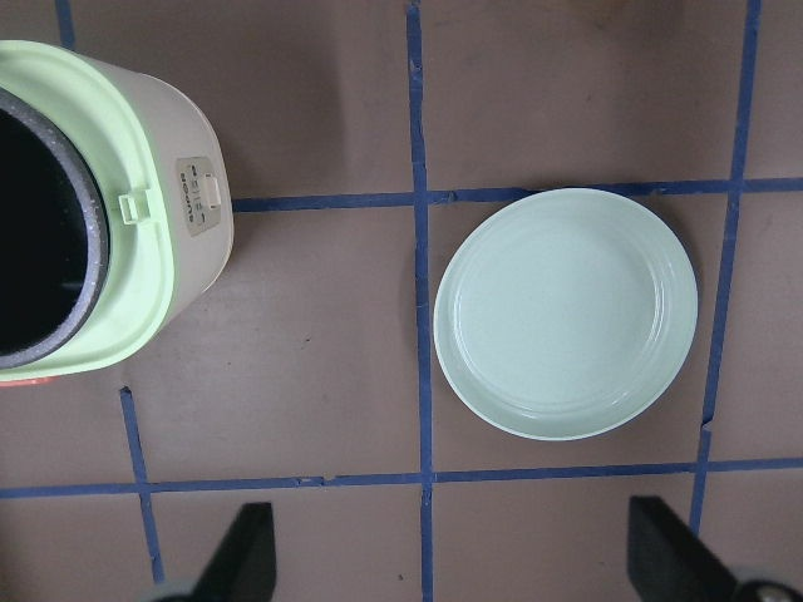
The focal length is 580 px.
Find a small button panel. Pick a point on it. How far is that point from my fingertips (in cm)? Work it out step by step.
Where the fingertips would meet: at (448, 515), depth ≈ 16.0 cm
Small button panel: at (198, 201), depth ≈ 33.4 cm
Forward = object depth − fingertip depth = 33.4 − 16.0 = 17.4 cm
Right of the fingertips ≈ -13.2 cm
Down from the fingertips ≈ -11.5 cm
Straight-line distance = √(forward² + right² + down²) = √(17.4² + (-13.2)² + (-11.5)²) = 24.7 cm
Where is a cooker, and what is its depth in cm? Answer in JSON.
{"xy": [152, 287], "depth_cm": 29.0}
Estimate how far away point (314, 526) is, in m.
0.514
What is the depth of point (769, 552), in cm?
52.6
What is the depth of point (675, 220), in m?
0.444
